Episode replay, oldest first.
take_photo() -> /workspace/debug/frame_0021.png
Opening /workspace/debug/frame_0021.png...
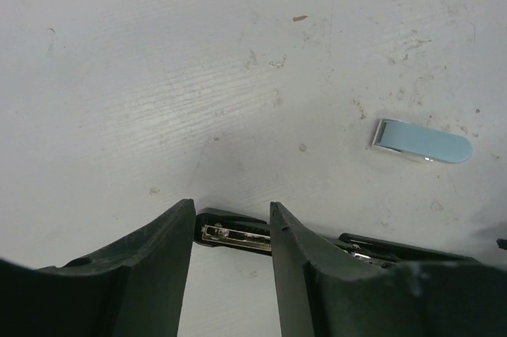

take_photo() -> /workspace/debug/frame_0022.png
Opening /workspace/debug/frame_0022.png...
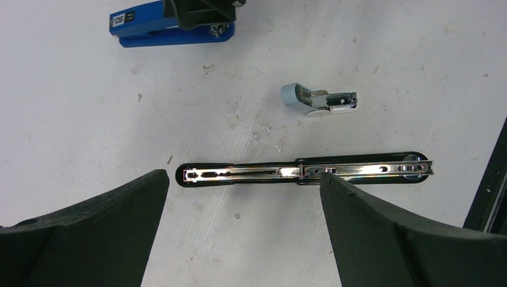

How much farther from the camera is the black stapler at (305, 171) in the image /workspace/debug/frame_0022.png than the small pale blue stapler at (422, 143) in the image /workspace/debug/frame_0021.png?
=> 48 millimeters
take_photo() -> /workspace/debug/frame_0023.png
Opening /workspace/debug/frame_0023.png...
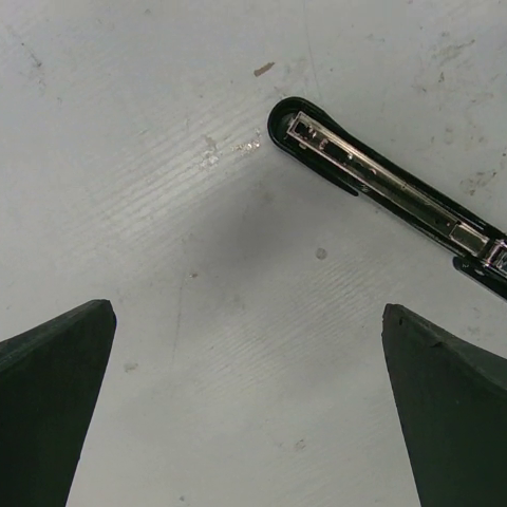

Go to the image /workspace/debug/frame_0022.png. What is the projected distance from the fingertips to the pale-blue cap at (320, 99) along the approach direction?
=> roughly 149 millimeters
